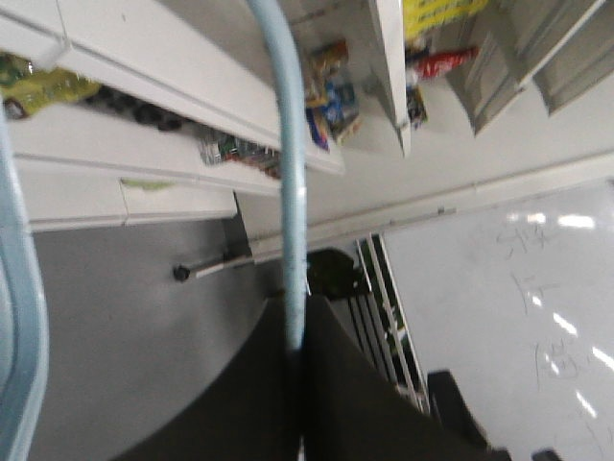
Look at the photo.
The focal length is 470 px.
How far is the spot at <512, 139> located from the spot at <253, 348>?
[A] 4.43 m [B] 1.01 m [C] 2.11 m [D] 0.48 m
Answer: [C]
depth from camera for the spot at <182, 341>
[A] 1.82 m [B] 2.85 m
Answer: [A]
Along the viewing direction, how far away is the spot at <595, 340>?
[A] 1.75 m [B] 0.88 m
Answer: [A]
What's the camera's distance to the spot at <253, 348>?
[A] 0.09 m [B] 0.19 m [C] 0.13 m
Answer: [A]
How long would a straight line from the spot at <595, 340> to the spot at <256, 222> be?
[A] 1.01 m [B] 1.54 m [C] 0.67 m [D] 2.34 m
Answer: [B]
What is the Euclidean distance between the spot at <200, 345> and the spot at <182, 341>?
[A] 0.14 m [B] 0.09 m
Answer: [A]
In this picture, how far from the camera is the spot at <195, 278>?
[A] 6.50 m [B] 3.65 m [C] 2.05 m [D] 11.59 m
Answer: [C]
